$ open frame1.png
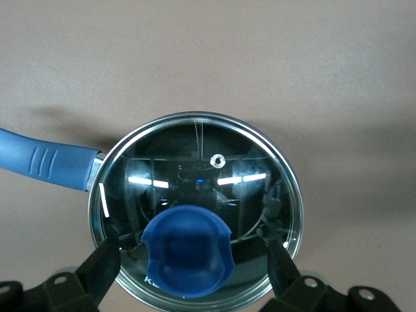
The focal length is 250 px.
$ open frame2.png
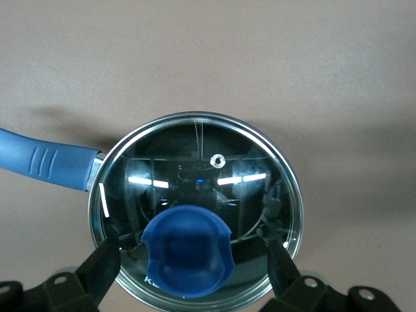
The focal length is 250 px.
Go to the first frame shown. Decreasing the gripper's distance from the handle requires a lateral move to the left.
